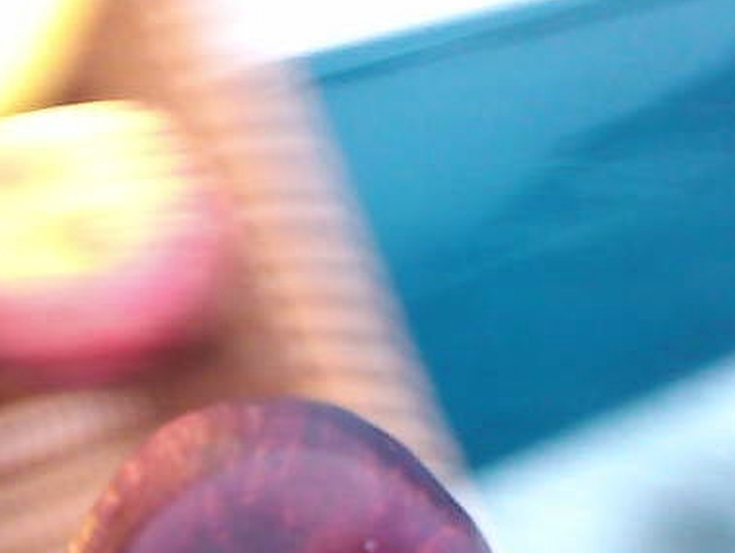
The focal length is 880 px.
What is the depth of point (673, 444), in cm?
30.3
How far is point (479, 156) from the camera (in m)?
0.310
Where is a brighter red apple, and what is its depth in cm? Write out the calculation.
Position in the image: (72, 256)
Edges: (41, 112), (94, 378)
Apparent size = √((94 - 41)² + (378 - 112)²) = 271 px
Physical size ≈ 6.1 cm
Depth = focal length × physical size / apparent size = 880 × 6.1 / 271 = 19.8 cm
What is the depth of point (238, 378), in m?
0.226
